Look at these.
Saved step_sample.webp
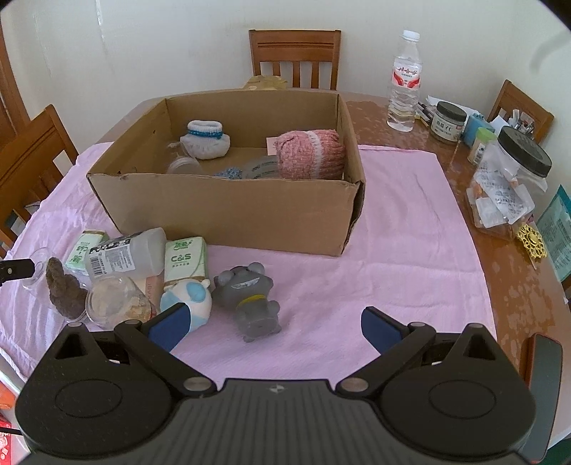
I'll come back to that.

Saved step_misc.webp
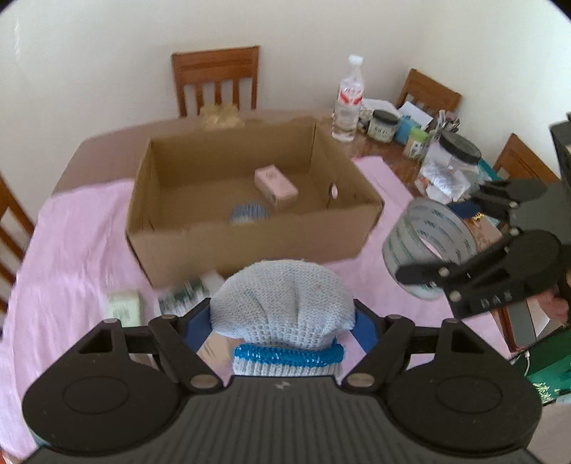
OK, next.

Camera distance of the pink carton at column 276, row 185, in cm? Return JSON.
{"estimate_cm": 42.0}
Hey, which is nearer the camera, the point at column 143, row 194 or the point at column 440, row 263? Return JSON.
{"estimate": "point at column 440, row 263"}
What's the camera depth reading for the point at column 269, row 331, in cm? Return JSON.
{"estimate_cm": 11.6}
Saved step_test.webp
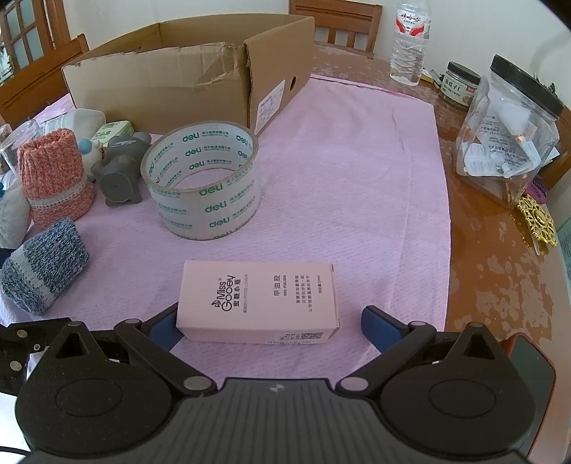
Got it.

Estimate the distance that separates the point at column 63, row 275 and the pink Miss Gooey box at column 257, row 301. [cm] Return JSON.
{"estimate_cm": 14.2}
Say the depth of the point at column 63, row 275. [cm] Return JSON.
{"estimate_cm": 14.0}
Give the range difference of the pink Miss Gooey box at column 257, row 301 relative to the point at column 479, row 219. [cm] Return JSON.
{"estimate_cm": -8.0}
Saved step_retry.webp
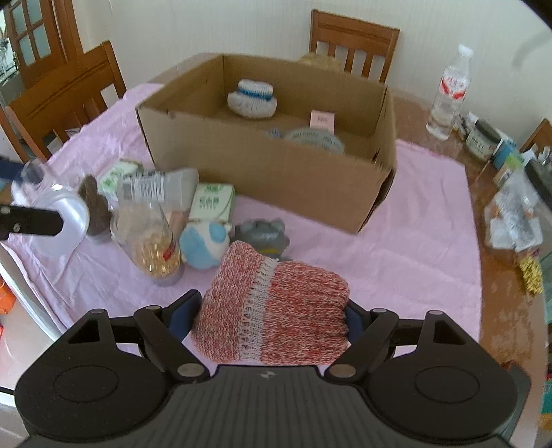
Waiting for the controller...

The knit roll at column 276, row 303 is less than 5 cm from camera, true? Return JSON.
{"estimate": false}
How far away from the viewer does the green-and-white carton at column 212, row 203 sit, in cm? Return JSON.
{"estimate_cm": 27.9}
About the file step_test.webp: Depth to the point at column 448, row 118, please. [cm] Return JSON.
{"estimate_cm": 31.5}
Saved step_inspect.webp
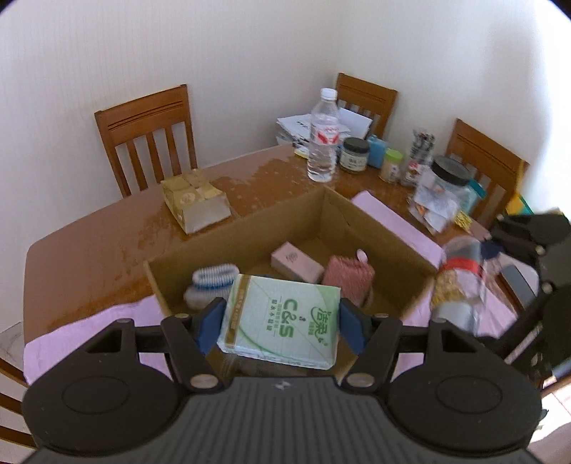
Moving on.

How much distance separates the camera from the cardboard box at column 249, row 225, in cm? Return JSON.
{"estimate_cm": 34.5}
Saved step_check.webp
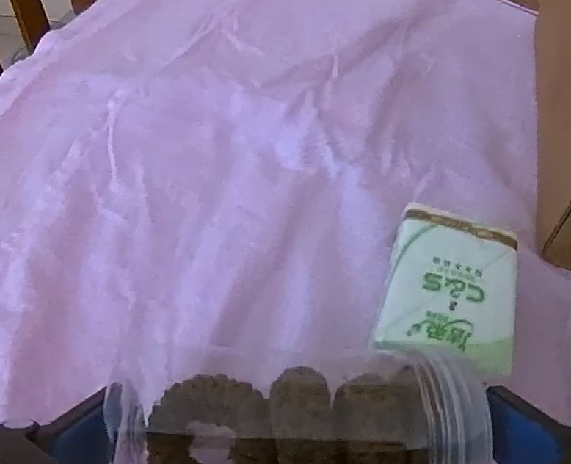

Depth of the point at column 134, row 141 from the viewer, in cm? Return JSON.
{"estimate_cm": 23.1}
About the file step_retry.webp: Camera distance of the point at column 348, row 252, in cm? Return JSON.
{"estimate_cm": 27.0}
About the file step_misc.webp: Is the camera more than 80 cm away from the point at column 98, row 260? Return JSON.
{"estimate": false}
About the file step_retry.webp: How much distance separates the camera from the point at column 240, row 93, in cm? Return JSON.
{"estimate_cm": 37.7}
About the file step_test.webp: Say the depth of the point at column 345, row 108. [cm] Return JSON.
{"estimate_cm": 29.1}
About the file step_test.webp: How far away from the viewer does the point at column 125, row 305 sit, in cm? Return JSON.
{"estimate_cm": 15.1}
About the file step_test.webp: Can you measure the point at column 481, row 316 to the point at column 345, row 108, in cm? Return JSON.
{"estimate_cm": 27.2}
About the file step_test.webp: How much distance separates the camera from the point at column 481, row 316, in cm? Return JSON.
{"estimate_cm": 14.7}
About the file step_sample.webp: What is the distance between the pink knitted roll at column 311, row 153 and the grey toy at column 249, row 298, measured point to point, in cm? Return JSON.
{"estimate_cm": 14.6}
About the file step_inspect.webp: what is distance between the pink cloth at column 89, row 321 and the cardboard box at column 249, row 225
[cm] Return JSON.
{"estimate_cm": 28.8}
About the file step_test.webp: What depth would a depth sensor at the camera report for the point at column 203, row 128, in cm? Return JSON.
{"estimate_cm": 18.8}
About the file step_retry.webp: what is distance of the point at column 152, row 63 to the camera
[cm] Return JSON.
{"estimate_cm": 122.1}
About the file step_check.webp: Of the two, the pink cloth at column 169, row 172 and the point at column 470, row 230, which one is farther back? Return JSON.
{"estimate": "pink cloth at column 169, row 172"}
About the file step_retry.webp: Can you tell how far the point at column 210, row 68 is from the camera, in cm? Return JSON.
{"estimate_cm": 34.4}
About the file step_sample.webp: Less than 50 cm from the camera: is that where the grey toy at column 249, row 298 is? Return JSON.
{"estimate": true}
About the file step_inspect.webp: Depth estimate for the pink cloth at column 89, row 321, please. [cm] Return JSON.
{"estimate_cm": 30.9}
